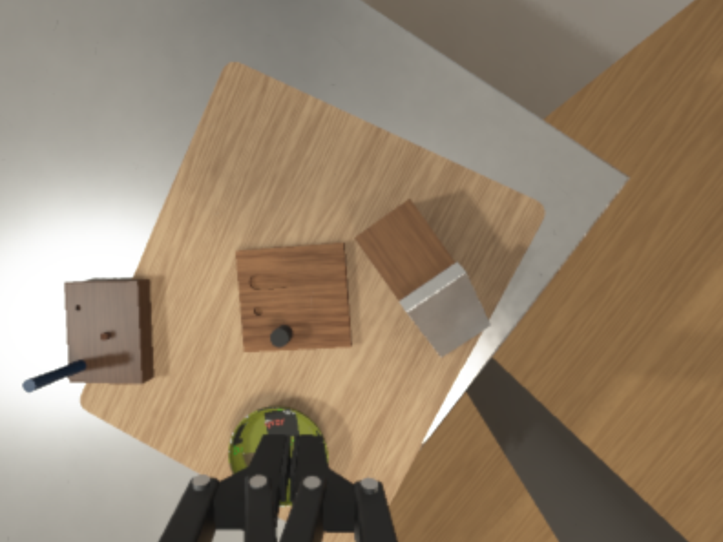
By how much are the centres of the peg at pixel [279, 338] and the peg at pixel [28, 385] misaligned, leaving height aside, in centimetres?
approx. 17.0 cm

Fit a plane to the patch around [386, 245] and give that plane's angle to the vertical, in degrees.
approx. 90°

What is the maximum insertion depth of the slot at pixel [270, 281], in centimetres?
approx. 0.5 cm

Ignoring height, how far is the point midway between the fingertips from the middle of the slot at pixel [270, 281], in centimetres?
approx. 6.9 cm

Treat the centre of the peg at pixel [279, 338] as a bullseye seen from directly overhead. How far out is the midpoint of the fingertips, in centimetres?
approx. 4.6 cm

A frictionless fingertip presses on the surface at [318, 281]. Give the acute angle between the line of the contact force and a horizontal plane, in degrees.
approx. 90°

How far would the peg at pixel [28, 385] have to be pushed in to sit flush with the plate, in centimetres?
approx. 5.8 cm

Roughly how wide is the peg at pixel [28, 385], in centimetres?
approx. 1.0 cm

